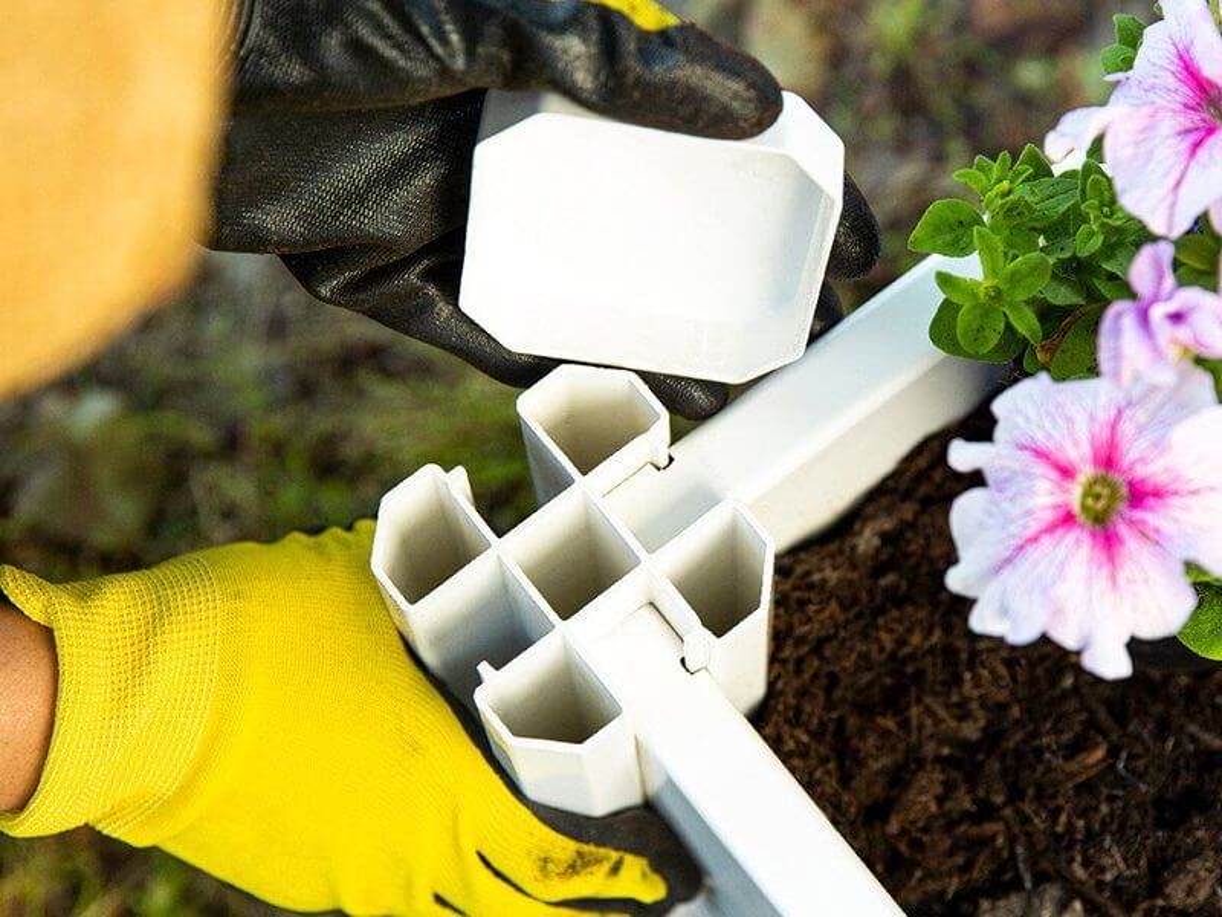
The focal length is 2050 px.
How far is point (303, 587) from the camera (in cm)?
56.5
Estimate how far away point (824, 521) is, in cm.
58.0
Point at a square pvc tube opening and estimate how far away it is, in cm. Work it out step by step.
Pixel: (591, 414)
Opposite edges: (521, 410), (668, 419)
Size in pixels = √((668 - 521)² + (419 - 410)²) = 147 px
Real size ≈ 3.8 cm
Depth = focal length · real size / size in pixels = 2050 · 3.8 / 147 = 53.0 cm
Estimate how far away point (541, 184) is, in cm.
49.3
